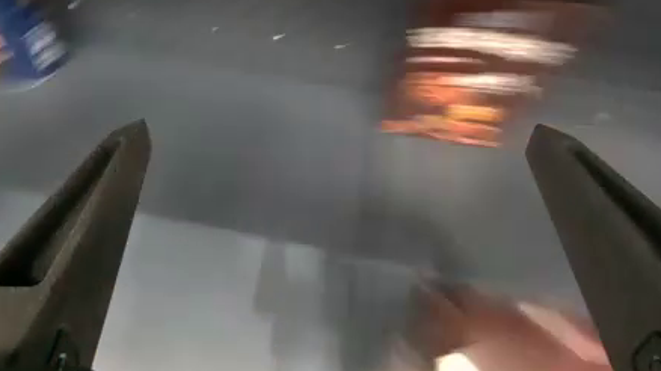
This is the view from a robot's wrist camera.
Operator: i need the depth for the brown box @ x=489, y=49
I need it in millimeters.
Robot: about 321 mm
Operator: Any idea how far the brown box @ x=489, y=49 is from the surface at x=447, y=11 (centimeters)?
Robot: about 4.1 cm
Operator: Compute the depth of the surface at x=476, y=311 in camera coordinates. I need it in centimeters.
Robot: about 36.2 cm
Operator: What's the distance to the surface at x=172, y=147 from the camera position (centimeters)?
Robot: about 40.1 cm
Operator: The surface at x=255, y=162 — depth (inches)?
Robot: about 15.9 in
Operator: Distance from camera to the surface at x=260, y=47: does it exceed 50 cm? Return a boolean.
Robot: false
